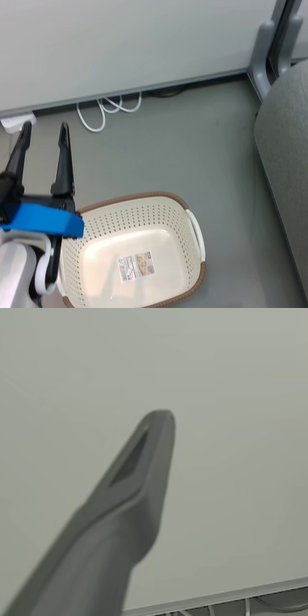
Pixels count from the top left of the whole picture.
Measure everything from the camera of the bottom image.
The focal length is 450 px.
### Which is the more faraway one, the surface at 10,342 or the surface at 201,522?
surface at 201,522

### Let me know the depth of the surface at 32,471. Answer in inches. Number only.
23.9

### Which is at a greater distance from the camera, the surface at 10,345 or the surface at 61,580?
surface at 10,345

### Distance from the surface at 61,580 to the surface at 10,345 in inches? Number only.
19.7

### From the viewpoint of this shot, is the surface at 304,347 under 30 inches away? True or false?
true

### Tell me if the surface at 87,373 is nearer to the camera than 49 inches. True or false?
true

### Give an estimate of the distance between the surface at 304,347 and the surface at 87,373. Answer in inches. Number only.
10.6

